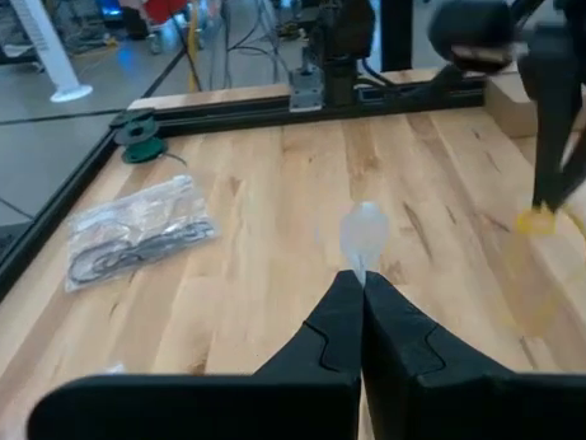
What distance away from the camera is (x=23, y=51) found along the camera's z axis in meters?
3.784

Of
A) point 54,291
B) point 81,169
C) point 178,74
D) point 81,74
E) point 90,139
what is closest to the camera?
point 54,291

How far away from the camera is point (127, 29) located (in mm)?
4194

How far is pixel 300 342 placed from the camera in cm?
6.7

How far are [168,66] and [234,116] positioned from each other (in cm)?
324.5

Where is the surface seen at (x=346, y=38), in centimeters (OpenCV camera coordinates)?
(7.4, -25.0, 56.3)

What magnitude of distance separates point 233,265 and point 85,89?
3529 mm

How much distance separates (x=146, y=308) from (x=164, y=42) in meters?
4.094

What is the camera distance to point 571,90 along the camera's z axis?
0.197 meters

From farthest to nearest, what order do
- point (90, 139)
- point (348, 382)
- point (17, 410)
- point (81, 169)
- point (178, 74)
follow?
point (178, 74) > point (90, 139) > point (81, 169) > point (17, 410) > point (348, 382)

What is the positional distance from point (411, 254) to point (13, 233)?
29.51 inches

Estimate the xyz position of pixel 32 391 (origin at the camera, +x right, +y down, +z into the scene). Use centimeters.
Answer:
(-20.7, 13.6, 33.9)

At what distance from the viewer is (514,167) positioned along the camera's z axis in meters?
0.485

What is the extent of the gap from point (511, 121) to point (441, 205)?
0.191 m

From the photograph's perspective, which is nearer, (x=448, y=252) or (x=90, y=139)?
(x=448, y=252)

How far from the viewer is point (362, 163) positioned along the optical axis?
538 mm

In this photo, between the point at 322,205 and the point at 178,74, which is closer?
the point at 322,205

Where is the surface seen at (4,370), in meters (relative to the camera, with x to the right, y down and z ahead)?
(-0.242, 0.127, 0.359)

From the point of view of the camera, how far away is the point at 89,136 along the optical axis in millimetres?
2643

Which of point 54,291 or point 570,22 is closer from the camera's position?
point 570,22

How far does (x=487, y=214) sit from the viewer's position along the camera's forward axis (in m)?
0.426

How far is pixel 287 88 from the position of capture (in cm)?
75.1
